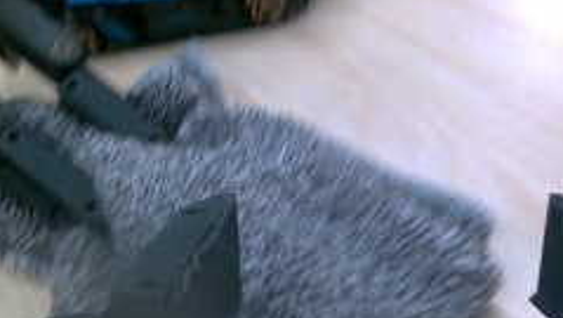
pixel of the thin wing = No thin wing in this image.
